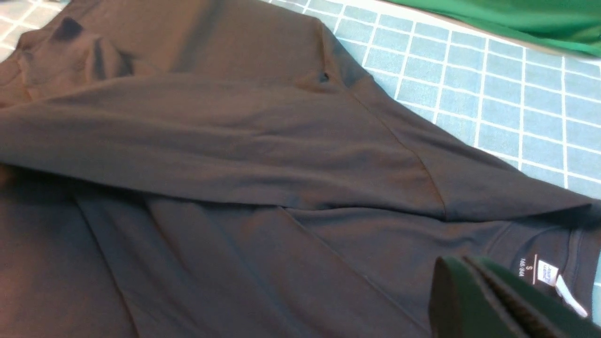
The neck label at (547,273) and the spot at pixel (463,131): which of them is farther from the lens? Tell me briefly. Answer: The spot at pixel (463,131).
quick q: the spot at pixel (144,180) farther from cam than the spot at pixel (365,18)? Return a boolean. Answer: false
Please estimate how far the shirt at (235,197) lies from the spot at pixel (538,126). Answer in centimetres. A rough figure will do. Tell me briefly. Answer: 35cm
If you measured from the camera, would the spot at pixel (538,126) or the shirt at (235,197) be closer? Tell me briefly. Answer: The shirt at (235,197).
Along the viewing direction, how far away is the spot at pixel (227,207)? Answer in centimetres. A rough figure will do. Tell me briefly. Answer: 41cm, roughly.
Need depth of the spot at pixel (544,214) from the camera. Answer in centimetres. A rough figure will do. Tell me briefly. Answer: Around 43cm.
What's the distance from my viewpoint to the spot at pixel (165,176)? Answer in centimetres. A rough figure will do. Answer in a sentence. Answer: It's about 42cm away.
